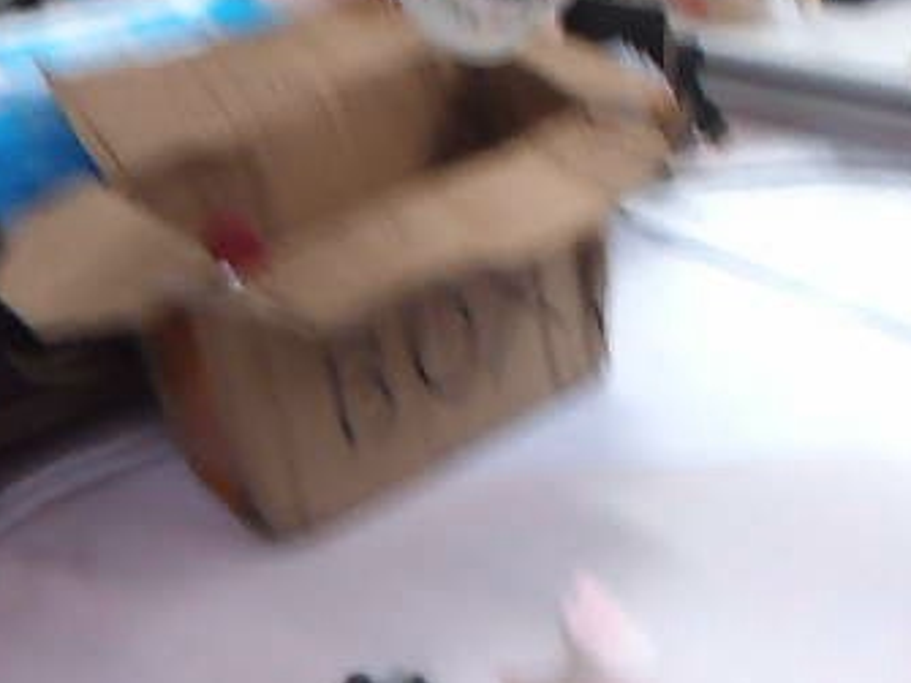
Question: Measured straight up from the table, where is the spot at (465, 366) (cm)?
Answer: 4.4

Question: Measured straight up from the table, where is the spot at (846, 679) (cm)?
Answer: 0.0

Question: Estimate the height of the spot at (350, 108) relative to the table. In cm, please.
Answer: 13.5

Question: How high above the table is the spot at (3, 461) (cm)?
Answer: 2.3

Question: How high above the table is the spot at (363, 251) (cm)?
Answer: 13.5

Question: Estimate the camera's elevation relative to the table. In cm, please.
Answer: 32.6

